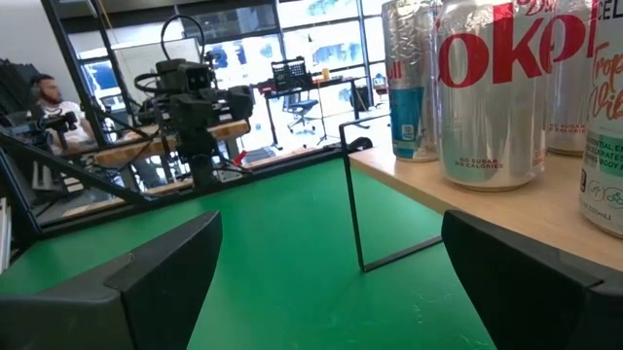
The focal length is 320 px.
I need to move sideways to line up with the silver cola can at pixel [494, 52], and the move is 9 cm to the right.
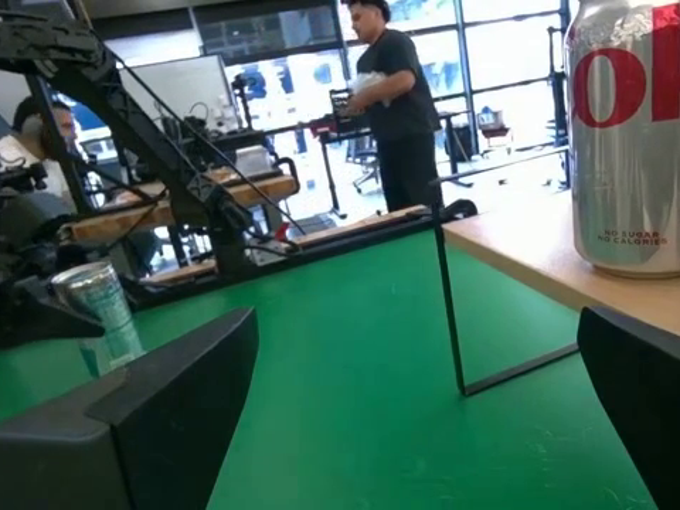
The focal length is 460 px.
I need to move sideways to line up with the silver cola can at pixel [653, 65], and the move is 9 cm to the right.
